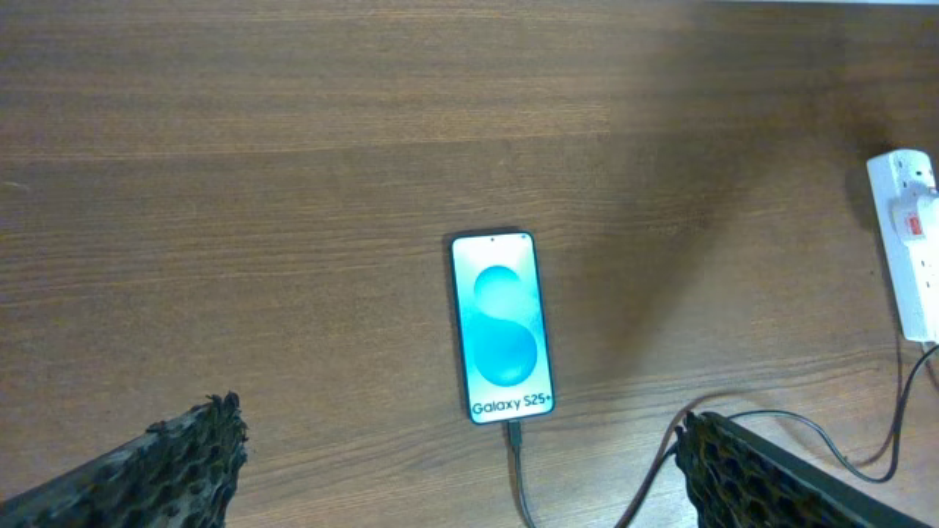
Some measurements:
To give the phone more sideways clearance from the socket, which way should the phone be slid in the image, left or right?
Left

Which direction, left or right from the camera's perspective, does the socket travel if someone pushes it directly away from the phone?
Right

